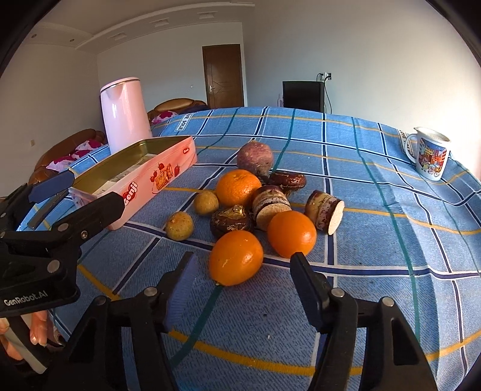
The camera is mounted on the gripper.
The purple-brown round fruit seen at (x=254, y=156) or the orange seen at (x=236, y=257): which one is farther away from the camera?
That's the purple-brown round fruit.
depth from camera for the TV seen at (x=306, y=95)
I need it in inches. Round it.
Somewhere near 58 inches.
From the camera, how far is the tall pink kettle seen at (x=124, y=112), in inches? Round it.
I'd estimate 14 inches.
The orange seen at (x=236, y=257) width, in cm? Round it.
I'd put it at 4 centimeters.
